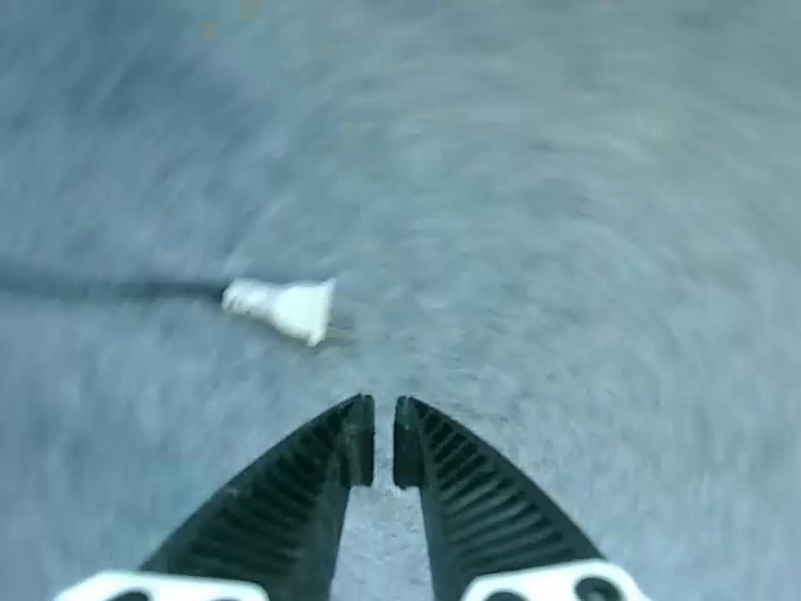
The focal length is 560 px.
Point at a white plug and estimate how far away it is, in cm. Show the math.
Pixel: (295, 307)
Opposite edges: (232, 313), (329, 313)
Span in pixels = 329 - 232 = 97 px
True span: about 3.8 cm
Distance = focal length * true span / span in pixels = 560 * 3.8 / 97 = 21.9 cm
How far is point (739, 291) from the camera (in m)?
0.26
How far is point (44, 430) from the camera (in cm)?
21.3
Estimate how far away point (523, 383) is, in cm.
24.3
